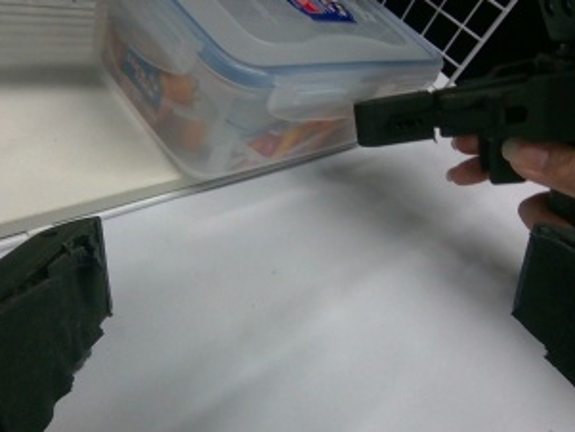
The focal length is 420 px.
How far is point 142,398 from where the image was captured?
144 mm

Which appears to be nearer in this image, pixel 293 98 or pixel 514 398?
pixel 293 98

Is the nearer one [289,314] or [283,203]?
[289,314]

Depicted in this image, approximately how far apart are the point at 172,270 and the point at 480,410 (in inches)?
6.54

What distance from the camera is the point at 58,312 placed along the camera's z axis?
0.229 feet

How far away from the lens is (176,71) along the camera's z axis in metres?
0.184

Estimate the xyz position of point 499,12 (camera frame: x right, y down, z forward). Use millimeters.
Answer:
(167, -161, 333)

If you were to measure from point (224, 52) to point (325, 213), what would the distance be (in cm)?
11.9

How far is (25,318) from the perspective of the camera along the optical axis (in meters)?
0.061

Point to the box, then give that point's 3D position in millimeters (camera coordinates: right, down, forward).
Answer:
(251, 67), at (-15, -60, 168)

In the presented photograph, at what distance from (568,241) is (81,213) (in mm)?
171

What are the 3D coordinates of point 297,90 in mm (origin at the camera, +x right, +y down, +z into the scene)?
(4, -56, 187)

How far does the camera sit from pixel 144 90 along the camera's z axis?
0.204 m

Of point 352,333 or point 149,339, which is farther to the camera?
point 352,333

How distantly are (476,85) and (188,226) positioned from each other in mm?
163

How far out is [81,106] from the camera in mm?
205

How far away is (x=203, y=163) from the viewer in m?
0.201

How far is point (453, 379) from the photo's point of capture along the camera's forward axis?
0.213 meters
